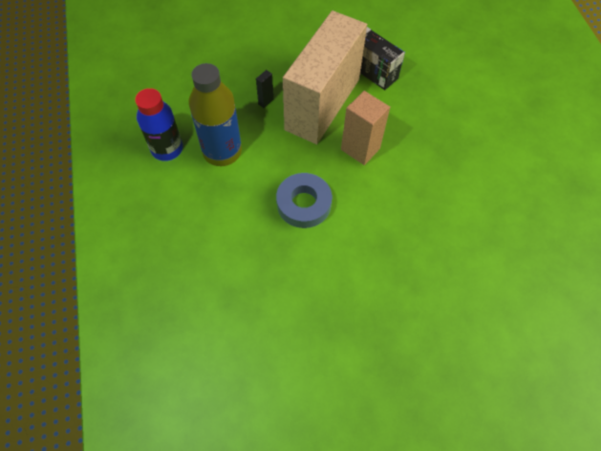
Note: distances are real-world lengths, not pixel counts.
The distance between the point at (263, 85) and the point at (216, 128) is 11.4 centimetres.
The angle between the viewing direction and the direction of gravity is 27 deg.
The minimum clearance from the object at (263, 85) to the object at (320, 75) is 3.9 centimetres.
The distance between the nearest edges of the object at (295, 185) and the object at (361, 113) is 6.1 centimetres.
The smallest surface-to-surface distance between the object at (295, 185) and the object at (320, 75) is 5.8 centimetres.
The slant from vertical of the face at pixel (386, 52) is 90 deg.
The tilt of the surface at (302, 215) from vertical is 89 deg.
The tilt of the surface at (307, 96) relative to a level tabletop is 90 deg.
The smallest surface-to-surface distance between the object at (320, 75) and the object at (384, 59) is 1.1 centimetres.
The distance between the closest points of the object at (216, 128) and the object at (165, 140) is 2.6 centimetres.
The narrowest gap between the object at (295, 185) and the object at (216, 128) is 7.6 centimetres.
